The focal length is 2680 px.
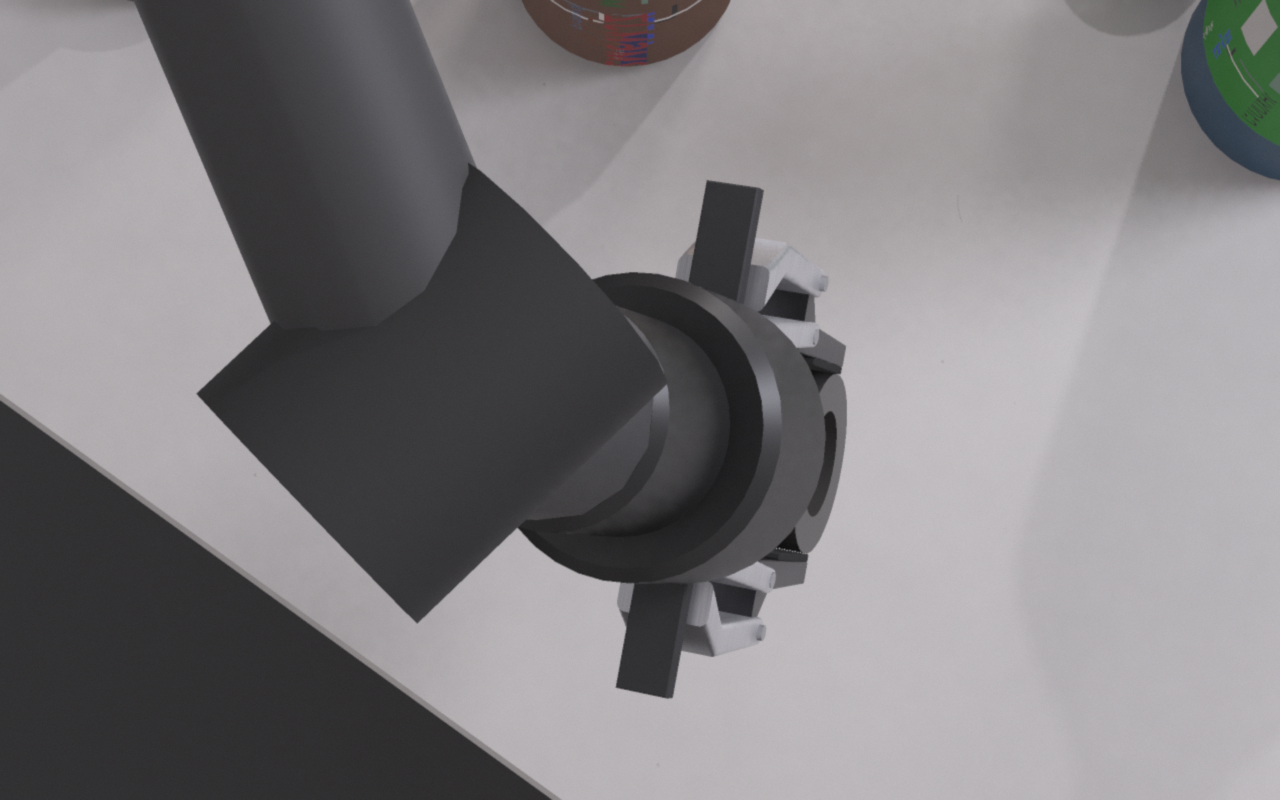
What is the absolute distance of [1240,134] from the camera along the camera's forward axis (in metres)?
0.95

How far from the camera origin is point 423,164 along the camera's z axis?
1.617 feet

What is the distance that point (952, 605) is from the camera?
95.7 cm

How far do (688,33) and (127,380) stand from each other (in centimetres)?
23.8

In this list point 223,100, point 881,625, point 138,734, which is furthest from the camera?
point 138,734

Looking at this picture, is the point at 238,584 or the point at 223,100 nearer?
the point at 223,100

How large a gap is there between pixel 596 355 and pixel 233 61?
0.279 feet

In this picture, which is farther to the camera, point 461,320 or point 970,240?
point 970,240

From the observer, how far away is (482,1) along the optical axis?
99.0 centimetres

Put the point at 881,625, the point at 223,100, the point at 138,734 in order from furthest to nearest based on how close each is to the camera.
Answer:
1. the point at 138,734
2. the point at 881,625
3. the point at 223,100

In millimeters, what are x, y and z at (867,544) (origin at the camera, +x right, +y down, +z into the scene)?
(82, 52, 960)

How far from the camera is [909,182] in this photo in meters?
0.98

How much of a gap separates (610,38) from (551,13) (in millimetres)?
23

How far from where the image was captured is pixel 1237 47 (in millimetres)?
907

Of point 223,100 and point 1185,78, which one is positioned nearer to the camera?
point 223,100

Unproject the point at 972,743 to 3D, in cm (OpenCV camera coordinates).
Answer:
(11.8, 12.2, 94.9)

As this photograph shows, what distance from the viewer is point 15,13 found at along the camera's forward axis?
3.244 feet

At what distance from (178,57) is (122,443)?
0.49m

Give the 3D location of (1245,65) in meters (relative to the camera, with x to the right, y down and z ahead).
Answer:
(0.205, -0.113, 0.907)

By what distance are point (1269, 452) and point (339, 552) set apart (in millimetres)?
337

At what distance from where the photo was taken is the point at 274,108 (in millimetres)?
484

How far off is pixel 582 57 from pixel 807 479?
1.158ft

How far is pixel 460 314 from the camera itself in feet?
1.61
